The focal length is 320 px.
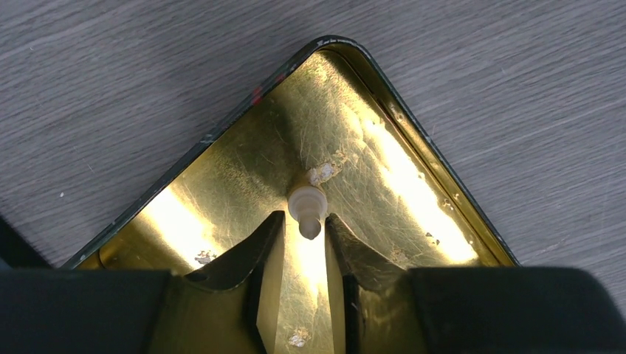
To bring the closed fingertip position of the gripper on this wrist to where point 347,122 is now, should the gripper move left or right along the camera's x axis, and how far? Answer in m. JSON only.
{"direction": "right", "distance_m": 0.021}

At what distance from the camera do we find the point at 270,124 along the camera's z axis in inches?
6.05

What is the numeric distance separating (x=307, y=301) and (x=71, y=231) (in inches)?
5.35

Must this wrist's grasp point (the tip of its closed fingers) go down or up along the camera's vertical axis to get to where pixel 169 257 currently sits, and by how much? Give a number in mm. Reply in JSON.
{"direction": "down", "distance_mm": 24}

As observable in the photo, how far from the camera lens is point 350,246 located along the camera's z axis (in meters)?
0.099

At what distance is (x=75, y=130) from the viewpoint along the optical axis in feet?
0.510

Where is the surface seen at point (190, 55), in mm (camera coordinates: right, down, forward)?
(-55, -58, 146)

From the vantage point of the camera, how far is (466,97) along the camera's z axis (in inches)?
6.12

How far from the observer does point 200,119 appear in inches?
6.12

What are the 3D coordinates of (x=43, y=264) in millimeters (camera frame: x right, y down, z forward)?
(-147, 46, 175)

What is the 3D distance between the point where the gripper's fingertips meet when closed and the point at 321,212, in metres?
0.011

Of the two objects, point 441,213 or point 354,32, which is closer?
point 354,32

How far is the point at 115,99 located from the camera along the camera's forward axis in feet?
0.497

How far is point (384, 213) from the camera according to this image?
0.558 ft

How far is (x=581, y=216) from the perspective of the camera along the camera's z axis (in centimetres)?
17.7

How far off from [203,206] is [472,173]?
142 millimetres

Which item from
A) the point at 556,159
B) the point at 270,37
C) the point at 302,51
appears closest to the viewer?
the point at 302,51

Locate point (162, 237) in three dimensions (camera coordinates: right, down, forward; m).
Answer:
(-0.078, 0.031, 0.170)

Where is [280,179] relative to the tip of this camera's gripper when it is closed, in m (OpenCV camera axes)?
(-0.012, -0.019, 0.013)

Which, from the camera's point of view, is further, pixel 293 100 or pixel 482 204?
pixel 482 204

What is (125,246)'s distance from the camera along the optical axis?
17.1 cm

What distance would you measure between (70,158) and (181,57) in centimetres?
7.8

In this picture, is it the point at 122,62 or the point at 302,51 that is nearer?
the point at 302,51

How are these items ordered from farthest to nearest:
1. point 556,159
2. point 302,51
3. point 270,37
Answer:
point 556,159 > point 270,37 > point 302,51

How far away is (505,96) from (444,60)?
36 mm

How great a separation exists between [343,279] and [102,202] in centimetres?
14.9

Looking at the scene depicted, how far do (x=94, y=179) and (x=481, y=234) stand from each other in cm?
20.7
